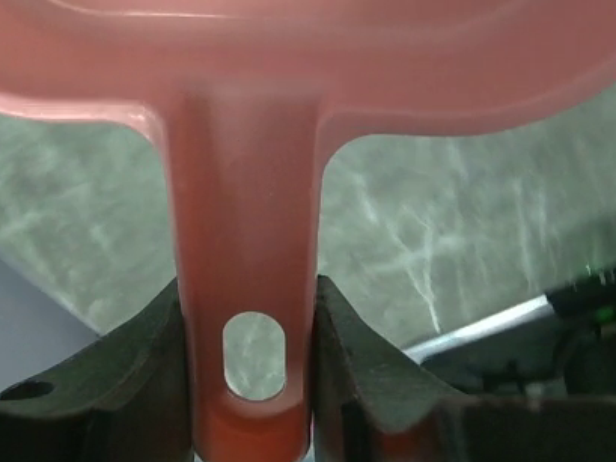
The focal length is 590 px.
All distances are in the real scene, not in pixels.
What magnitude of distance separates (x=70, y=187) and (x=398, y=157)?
0.16m

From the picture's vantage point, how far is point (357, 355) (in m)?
0.09

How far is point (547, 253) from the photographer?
271 mm

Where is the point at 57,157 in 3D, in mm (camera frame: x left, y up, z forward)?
(119, 35, 276)

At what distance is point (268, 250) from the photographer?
0.11 meters

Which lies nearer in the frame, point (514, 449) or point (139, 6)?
point (514, 449)

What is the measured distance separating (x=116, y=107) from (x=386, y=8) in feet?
0.19

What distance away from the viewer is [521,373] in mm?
309

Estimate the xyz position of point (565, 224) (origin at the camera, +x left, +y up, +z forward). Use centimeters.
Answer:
(-11.2, 0.3, 26.0)

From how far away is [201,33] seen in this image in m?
0.12

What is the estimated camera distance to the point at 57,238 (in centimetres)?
31.0

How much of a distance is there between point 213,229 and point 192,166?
0.49 inches

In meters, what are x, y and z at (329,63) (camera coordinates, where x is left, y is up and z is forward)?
(-0.004, 0.031, 0.107)

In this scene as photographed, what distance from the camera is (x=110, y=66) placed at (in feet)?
0.34

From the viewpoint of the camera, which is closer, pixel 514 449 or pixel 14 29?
pixel 514 449

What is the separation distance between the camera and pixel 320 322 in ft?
0.37

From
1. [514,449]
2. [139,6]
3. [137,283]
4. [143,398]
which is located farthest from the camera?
[137,283]

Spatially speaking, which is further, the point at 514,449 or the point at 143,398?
the point at 143,398

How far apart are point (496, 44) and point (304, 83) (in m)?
0.04

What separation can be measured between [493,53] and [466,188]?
0.498 ft

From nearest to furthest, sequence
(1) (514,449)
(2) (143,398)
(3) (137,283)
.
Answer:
(1) (514,449), (2) (143,398), (3) (137,283)

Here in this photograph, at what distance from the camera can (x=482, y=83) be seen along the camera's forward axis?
0.335 ft

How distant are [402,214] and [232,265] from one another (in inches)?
6.67
